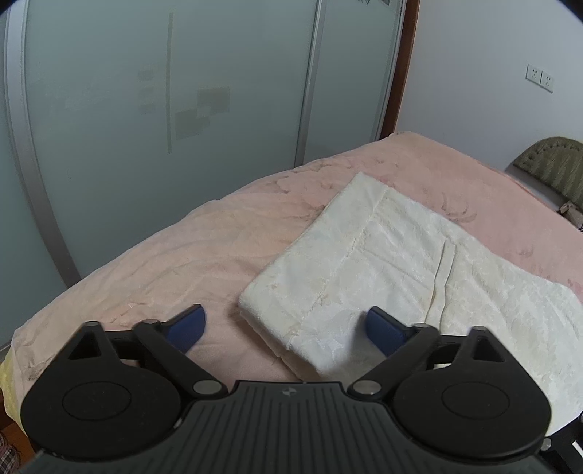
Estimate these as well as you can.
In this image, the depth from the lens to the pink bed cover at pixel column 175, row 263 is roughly 19.1cm.
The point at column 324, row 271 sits 17.6cm from the camera.
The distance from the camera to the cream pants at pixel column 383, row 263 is 19.0cm.
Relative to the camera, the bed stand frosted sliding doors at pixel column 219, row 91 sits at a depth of 56.1cm.
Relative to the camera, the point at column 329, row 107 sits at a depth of 94.8cm.
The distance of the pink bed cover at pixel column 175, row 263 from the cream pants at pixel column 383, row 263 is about 15.3cm.
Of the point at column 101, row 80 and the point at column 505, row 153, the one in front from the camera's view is the point at column 101, row 80.
